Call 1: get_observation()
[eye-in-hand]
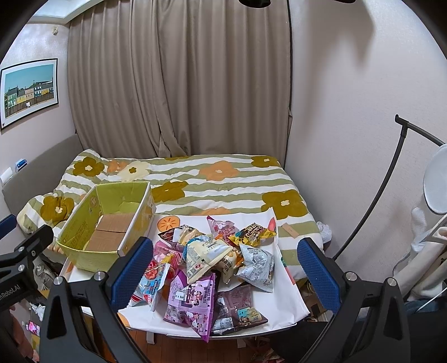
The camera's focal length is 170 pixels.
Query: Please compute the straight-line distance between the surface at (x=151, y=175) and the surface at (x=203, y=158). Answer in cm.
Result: The distance separating the surface at (x=151, y=175) and the surface at (x=203, y=158) is roughly 42.3 centimetres.
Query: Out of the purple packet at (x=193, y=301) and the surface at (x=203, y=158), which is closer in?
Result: Between the purple packet at (x=193, y=301) and the surface at (x=203, y=158), the one more in the foreground is the purple packet at (x=193, y=301).
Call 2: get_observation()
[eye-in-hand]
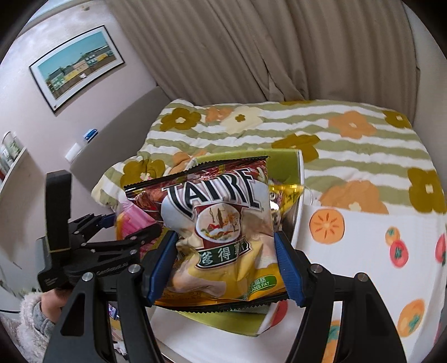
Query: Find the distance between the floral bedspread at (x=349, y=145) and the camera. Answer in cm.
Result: From where the picture was taken, the floral bedspread at (x=349, y=145) is about 58.4 centimetres away.
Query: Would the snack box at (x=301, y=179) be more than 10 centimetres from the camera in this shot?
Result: Yep.
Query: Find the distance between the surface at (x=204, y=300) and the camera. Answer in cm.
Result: The surface at (x=204, y=300) lies at roughly 9.0 centimetres from the camera.
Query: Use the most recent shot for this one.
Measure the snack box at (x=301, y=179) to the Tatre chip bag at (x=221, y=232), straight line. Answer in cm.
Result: Straight-line distance, the snack box at (x=301, y=179) to the Tatre chip bag at (x=221, y=232): 19.0 centimetres.
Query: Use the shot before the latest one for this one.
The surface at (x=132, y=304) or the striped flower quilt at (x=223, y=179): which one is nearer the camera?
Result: Of the surface at (x=132, y=304) and the striped flower quilt at (x=223, y=179), the lower depth value goes to the surface at (x=132, y=304).
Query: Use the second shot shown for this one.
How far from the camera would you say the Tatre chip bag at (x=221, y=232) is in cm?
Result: Relative to the camera, the Tatre chip bag at (x=221, y=232) sits at a depth of 9.4 centimetres.
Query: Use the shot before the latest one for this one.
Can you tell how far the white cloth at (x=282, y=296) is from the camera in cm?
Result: The distance from the camera to the white cloth at (x=282, y=296) is 28.1 centimetres.
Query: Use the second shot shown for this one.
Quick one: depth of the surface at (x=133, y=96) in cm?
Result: From the lens, the surface at (x=133, y=96) is about 110.2 centimetres away.
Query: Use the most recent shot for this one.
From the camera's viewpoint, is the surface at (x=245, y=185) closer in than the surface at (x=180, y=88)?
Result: Yep.
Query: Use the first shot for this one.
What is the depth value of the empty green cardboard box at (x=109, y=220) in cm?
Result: The camera's distance to the empty green cardboard box at (x=109, y=220) comes out to 51.7 centimetres.
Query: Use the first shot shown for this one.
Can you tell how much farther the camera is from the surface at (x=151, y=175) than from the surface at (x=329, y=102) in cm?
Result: Seen from the camera, the surface at (x=151, y=175) lies further off than the surface at (x=329, y=102) by about 43.6 centimetres.
